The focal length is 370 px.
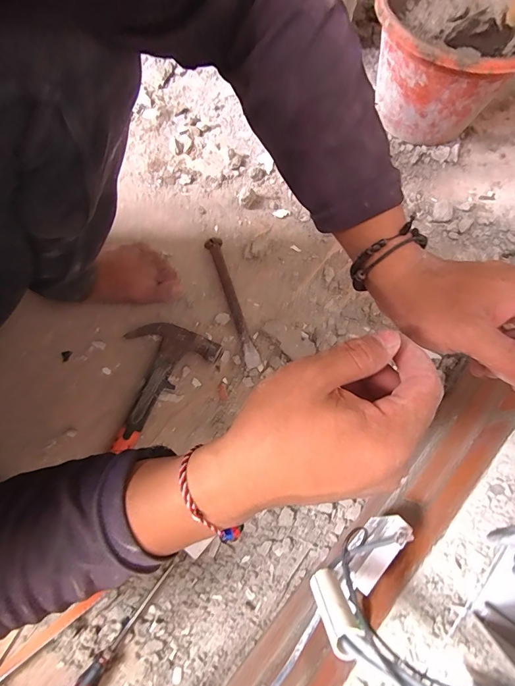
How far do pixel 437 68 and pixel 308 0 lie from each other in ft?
1.243

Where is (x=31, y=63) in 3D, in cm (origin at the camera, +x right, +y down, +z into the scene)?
(-11.6, -14.4, 19.1)

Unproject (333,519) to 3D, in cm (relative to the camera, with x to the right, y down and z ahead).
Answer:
(9.7, 22.4, 47.0)

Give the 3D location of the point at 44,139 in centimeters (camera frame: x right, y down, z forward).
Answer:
(-13.3, -12.7, 23.1)

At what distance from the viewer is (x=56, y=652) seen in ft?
1.408

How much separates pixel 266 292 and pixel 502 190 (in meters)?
0.433

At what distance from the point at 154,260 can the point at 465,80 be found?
49.1 cm

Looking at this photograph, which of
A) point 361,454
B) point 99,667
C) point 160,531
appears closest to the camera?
point 361,454

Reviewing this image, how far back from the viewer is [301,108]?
23.4 cm

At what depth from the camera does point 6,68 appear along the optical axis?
7.49 inches

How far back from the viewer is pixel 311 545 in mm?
468

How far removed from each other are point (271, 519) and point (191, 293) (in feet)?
1.100

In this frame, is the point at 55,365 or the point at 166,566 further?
the point at 55,365

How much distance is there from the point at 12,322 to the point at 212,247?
0.318 metres

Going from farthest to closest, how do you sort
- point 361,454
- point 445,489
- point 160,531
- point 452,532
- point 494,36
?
point 494,36 > point 445,489 > point 452,532 > point 160,531 > point 361,454

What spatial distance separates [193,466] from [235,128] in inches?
24.79

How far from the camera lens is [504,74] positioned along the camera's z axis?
0.486 meters

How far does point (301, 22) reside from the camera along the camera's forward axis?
8.50 inches

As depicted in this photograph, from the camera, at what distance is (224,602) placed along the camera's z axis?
17.59 inches

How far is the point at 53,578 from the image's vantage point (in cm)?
20.5

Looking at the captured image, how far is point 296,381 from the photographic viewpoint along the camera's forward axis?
18.7 cm

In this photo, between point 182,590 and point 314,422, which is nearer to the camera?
point 314,422
